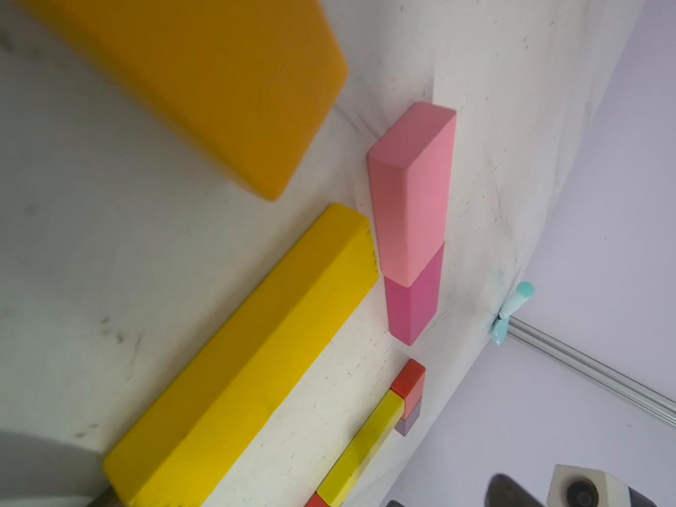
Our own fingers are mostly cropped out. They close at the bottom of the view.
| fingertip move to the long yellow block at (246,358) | Left 1.8 cm, up 3.7 cm, forward 0.9 cm. |
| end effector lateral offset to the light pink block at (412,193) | Right 3.0 cm. |
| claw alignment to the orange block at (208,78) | Left 1.5 cm, up 9.2 cm. |
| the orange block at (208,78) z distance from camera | 4.7 cm. |
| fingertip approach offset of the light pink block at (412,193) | 4.9 cm. |
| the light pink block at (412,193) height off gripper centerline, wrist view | Up 6.7 cm. |
